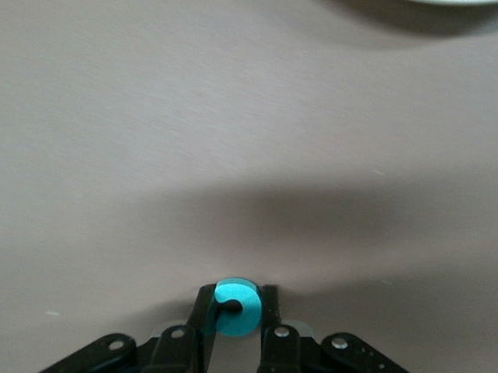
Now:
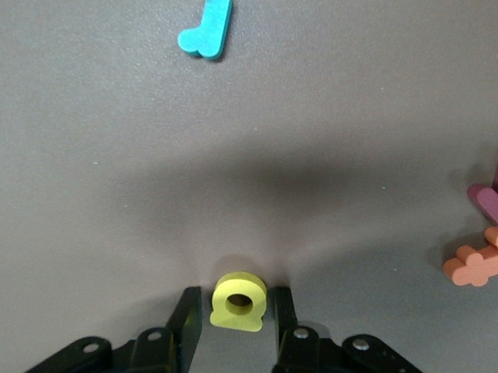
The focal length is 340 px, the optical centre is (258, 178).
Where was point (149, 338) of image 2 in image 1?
on the gripper
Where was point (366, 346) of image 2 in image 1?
on the gripper
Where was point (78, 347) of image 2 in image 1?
on the gripper
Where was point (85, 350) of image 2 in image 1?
on the gripper
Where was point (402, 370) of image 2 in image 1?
on the gripper
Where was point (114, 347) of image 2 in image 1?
on the gripper
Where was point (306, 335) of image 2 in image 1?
on the gripper
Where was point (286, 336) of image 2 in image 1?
on the gripper
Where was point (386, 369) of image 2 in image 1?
on the gripper
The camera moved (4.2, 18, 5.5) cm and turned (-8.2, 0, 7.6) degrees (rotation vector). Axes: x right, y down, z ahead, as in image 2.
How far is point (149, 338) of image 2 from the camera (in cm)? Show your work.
In image 1: it moves with the camera, so can't triangulate
Estimated depth ≈ 11.4 cm
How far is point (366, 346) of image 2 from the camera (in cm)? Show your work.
In image 1: it moves with the camera, so can't triangulate
Estimated depth ≈ 10.6 cm
